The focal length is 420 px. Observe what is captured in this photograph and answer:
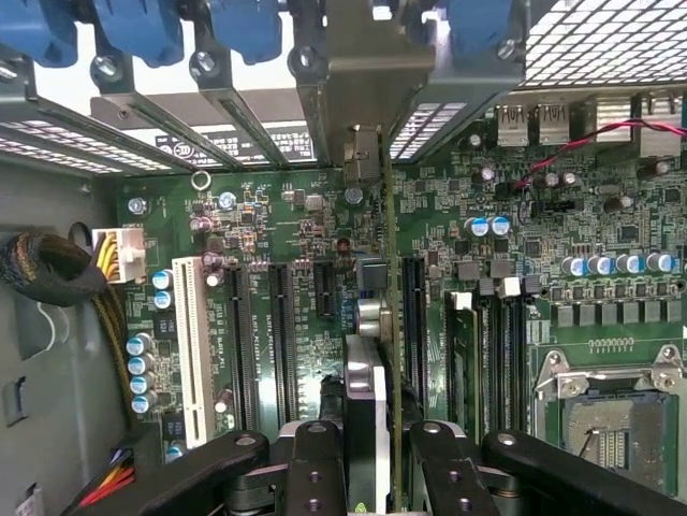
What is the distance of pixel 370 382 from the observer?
11.9 centimetres

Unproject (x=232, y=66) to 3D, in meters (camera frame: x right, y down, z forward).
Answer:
(-0.022, -0.040, 0.086)

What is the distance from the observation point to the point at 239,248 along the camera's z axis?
19.7 centimetres

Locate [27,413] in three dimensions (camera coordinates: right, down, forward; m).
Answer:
(-0.110, 0.052, 0.145)

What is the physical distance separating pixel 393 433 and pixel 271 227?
4.45 inches

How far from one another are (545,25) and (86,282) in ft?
0.544

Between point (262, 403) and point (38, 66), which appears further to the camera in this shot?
point (262, 403)

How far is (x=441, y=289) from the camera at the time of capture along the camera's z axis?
0.199m

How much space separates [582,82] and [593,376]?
0.131m

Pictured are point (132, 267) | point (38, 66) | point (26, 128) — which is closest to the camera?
point (38, 66)

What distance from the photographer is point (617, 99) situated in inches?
6.53

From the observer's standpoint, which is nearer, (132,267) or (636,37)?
(636,37)

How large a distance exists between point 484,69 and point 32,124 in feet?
0.352

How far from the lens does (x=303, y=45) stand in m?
0.084

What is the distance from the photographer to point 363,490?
113mm

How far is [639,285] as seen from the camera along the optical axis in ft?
0.652

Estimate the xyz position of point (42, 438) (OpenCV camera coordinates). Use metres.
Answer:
(-0.109, 0.064, 0.152)

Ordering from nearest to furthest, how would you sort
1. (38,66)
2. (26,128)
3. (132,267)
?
(38,66)
(26,128)
(132,267)

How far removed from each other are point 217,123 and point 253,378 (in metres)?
0.125

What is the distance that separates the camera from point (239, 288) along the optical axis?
0.192 metres

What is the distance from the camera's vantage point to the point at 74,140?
122 mm

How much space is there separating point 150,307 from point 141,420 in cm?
5.4
